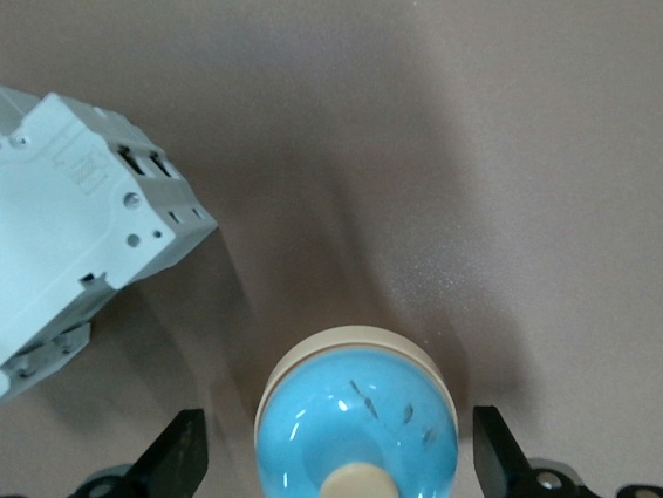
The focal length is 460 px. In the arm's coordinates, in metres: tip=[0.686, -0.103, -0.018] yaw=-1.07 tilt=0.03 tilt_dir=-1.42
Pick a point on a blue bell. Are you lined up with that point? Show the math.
Blue bell: pixel (356, 430)
Spot straight below the gripper: (339, 415)
Offset right in the image ≈ 0.007 m
Offset up in the image ≈ 0.020 m (measured in the arm's xy plane; from this camera angle, the point appears below the landing spot)
Image right, in the arm's axes = (cos(yaw), sin(yaw)) = (cos(-1.07), sin(-1.07)) = (0.480, -0.877)
Image up, in the arm's axes = (-sin(yaw), cos(yaw)) = (0.877, 0.480)
Move = offset right * image right + offset up * image up = 0.007 * (0.480, -0.877) + 0.020 * (0.877, 0.480) = (0.021, 0.003) m
New position = tip + move = (0.686, -0.103) + (0.021, 0.003) = (0.707, -0.100) m
Length of the move = sqrt(0.021^2 + 0.003^2) = 0.021 m
Lined up (within 0.02 m)? 0.021 >= 0.02, so no
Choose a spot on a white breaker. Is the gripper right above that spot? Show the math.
White breaker: pixel (62, 226)
Spot straight below the gripper: (339, 415)
Offset right in the image ≈ -0.062 m
Offset up in the image ≈ 0.073 m
Image right, in the arm's axes = (cos(yaw), sin(yaw)) = (cos(-1.07), sin(-1.07)) = (0.480, -0.877)
Image up, in the arm's axes = (-sin(yaw), cos(yaw)) = (0.877, 0.480)
Move = offset right * image right + offset up * image up = -0.062 * (0.480, -0.877) + 0.073 * (0.877, 0.480) = (0.034, 0.089) m
New position = tip + move = (0.686, -0.103) + (0.034, 0.089) = (0.720, -0.014) m
Length of the move = sqrt(0.034^2 + 0.089^2) = 0.095 m
Lined up (within 0.02 m)? 0.095 >= 0.02, so no
